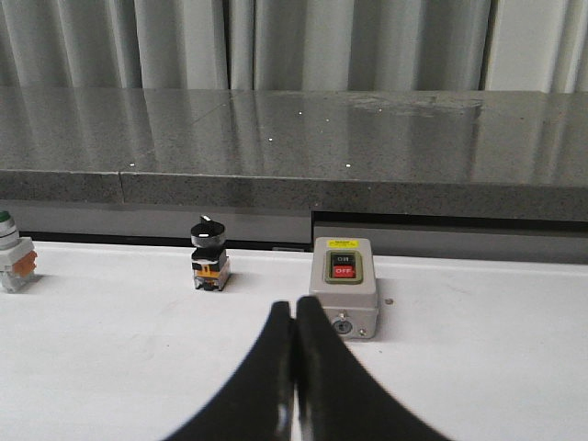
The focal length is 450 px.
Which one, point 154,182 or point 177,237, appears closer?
point 154,182

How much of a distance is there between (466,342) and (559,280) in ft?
0.540

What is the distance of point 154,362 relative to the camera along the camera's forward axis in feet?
1.234

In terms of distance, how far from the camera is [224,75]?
108.4 centimetres

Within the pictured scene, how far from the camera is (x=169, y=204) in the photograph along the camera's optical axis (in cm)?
52.9

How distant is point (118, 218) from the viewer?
1.831ft

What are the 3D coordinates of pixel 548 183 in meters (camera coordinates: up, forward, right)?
(0.028, 0.479, 0.271)

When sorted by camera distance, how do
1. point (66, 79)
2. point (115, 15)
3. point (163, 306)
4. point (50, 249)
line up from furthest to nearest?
point (66, 79), point (115, 15), point (50, 249), point (163, 306)

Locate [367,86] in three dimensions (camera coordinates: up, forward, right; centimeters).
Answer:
(29.8, 109.7, 18.6)

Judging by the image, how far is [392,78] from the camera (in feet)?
3.522

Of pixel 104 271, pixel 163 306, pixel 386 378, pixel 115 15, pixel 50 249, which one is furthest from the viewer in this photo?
pixel 115 15

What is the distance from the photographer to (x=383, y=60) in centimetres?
107.3

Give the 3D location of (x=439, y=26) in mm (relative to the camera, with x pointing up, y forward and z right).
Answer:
(408, 1013, 330)

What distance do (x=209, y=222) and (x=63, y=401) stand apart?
19.4 centimetres

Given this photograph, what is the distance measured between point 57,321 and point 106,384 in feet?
0.354

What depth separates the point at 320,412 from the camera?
6.7 centimetres

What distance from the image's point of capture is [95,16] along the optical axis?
1092mm

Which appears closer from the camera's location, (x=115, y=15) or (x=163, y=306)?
(x=163, y=306)

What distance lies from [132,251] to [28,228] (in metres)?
0.151

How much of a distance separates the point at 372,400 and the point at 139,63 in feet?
3.874

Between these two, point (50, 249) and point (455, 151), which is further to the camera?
point (455, 151)

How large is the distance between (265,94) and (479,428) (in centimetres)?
84.8

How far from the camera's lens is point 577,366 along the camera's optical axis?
1.208ft
